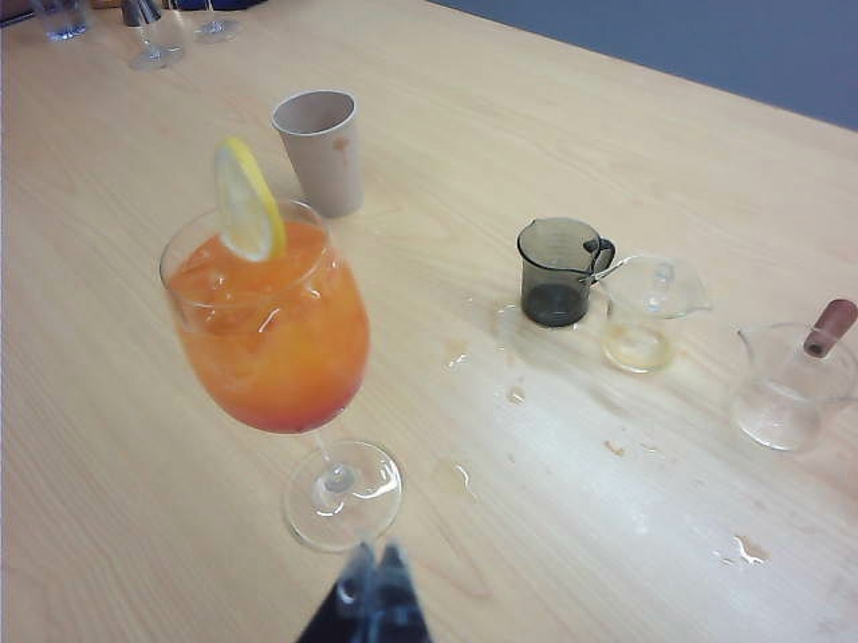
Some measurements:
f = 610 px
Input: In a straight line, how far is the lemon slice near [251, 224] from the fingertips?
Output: 17.8 cm
